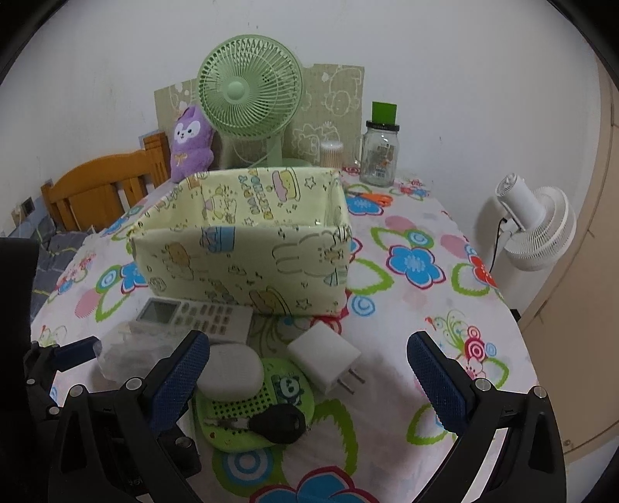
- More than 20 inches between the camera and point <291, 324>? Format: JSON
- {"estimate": false}
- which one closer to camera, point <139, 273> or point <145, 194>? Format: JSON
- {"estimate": "point <139, 273>"}
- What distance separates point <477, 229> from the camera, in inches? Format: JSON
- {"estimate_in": 26.5}
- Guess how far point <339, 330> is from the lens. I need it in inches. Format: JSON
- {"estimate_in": 8.4}
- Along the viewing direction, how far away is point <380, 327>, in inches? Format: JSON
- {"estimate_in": 8.4}
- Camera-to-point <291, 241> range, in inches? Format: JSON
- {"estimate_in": 6.5}
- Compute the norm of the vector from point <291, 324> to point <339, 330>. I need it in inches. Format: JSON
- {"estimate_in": 1.8}
